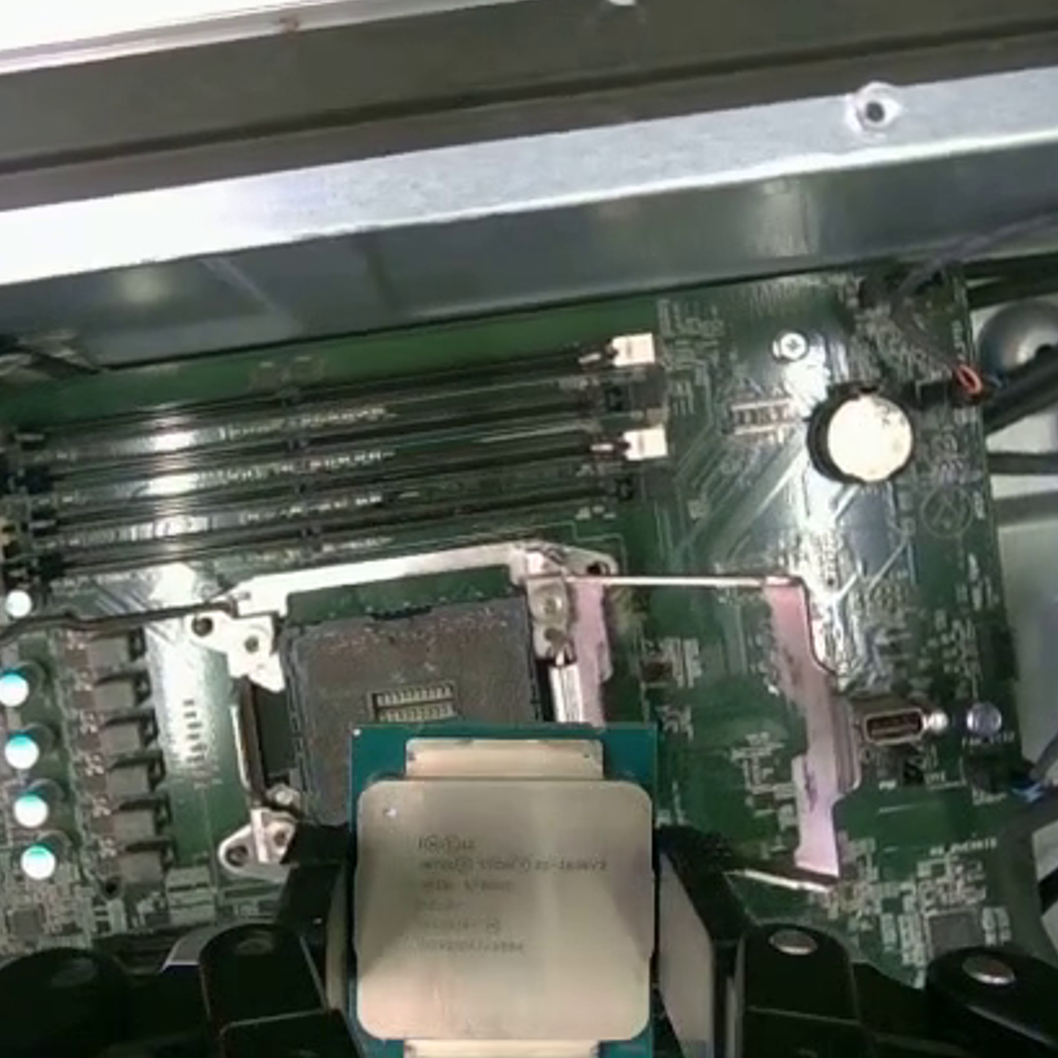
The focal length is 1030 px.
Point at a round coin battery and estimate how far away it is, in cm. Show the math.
Pixel: (860, 435)
Endpoints: (808, 437), (914, 437)
Apparent size = 914 − 808 = 106 px
Actual size ≈ 2.4 cm
Depth = focal length × actual size / apparent size = 1030 × 2.4 / 106 = 23.3 cm
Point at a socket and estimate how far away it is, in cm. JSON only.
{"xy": [407, 679], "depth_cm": 24.4}
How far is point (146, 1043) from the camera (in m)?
0.10
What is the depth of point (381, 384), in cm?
24.3
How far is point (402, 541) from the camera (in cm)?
24.4
